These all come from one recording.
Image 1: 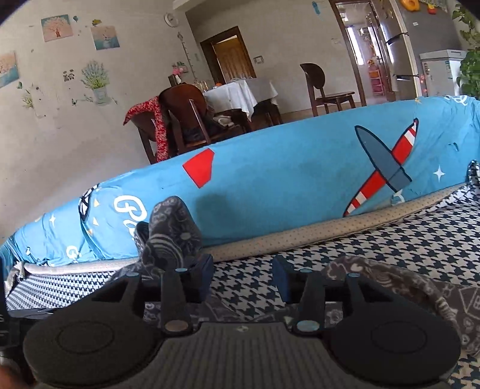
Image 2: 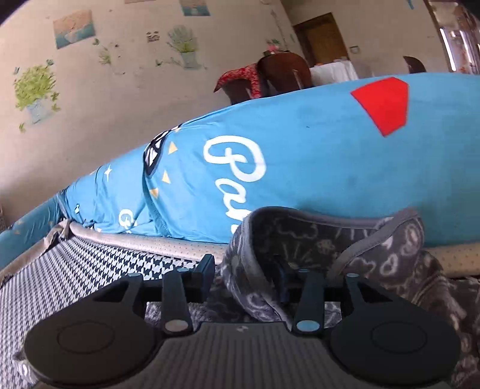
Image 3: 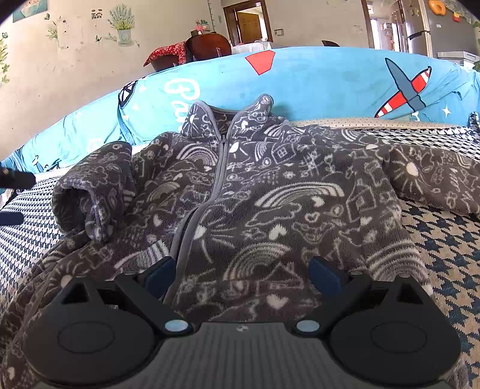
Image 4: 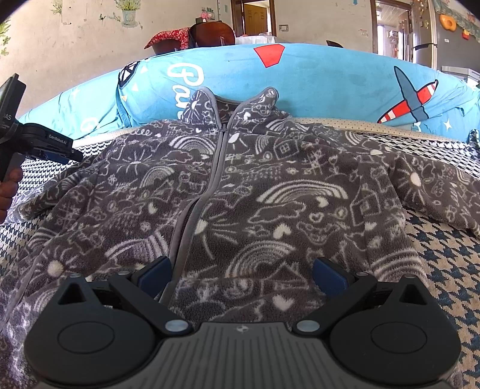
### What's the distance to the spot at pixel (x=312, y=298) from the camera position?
11 centimetres.

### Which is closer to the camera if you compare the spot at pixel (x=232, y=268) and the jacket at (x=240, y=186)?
The spot at pixel (x=232, y=268).

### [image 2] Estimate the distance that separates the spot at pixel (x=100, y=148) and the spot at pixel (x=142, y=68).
69 centimetres.

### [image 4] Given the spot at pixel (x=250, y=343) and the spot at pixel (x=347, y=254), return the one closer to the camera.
The spot at pixel (x=250, y=343).

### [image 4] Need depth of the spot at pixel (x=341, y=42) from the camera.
268 centimetres.

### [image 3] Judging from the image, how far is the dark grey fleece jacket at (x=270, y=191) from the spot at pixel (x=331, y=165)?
7 centimetres.

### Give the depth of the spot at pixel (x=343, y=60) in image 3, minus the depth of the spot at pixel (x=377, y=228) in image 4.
19 centimetres.

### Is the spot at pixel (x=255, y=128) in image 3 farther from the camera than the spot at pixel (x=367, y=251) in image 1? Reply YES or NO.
YES.

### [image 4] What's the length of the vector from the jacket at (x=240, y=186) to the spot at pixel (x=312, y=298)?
13 centimetres.

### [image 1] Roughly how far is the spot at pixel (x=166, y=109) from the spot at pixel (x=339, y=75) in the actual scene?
301 centimetres.

